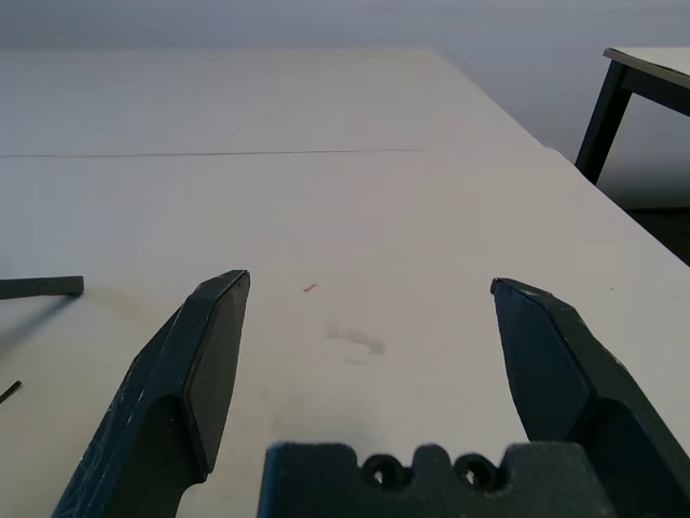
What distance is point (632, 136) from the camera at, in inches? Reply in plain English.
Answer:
Measured from the camera, point (632, 136) is 48.5in away.
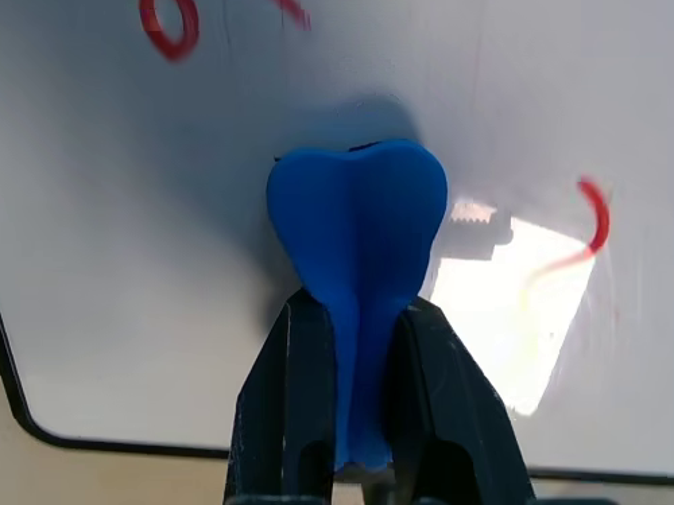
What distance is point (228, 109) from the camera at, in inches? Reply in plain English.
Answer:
Measured from the camera, point (228, 109) is 4.6in away.
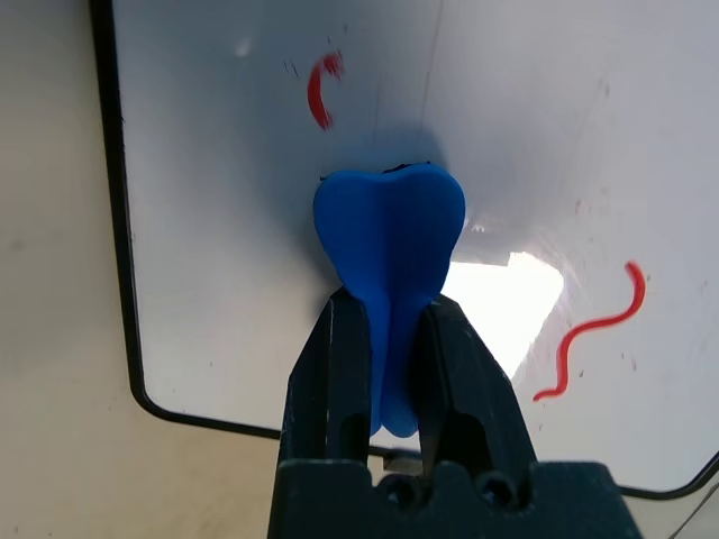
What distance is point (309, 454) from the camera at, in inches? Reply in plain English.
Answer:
Measured from the camera, point (309, 454) is 2.9in away.
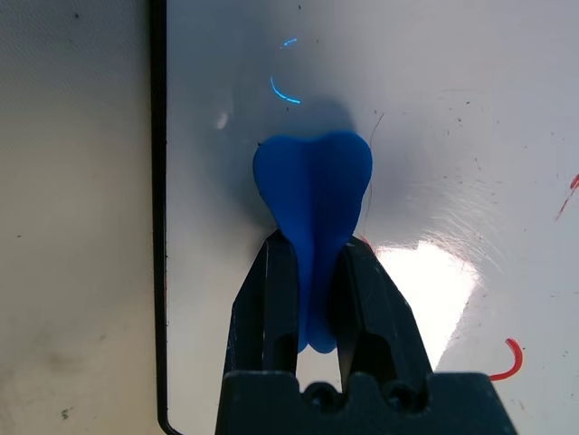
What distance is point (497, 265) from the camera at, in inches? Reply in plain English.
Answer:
Measured from the camera, point (497, 265) is 5.1in away.
